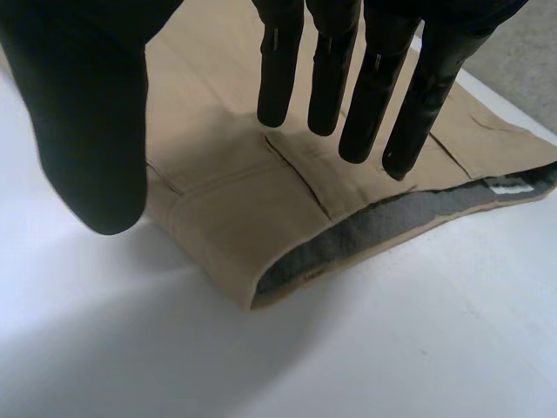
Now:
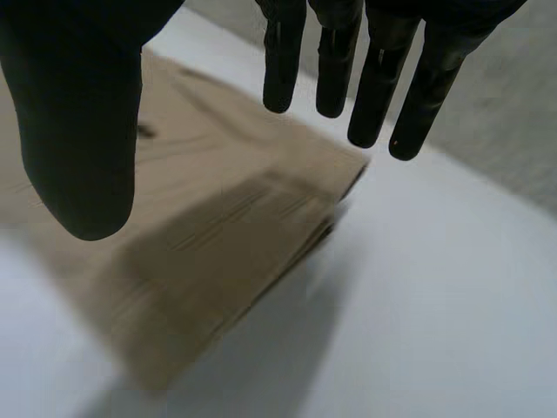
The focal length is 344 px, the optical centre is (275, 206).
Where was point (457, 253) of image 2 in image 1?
out of view
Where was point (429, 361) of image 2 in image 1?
out of view
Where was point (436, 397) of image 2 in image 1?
out of view
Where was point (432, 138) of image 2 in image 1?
out of view
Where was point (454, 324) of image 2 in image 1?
out of view
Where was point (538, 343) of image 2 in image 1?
out of view
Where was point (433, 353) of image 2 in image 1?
out of view
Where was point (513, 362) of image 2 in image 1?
out of view
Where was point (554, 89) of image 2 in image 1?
out of view
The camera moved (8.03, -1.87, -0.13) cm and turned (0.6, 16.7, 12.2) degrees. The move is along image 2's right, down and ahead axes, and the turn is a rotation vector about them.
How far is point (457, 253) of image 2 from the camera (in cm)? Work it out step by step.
Same point in image 1: out of view, so can't triangulate
Depth by eye ≈ 35.5 cm
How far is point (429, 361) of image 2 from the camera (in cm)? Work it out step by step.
Same point in image 1: out of view, so can't triangulate
Depth by eye ≈ 23.1 cm
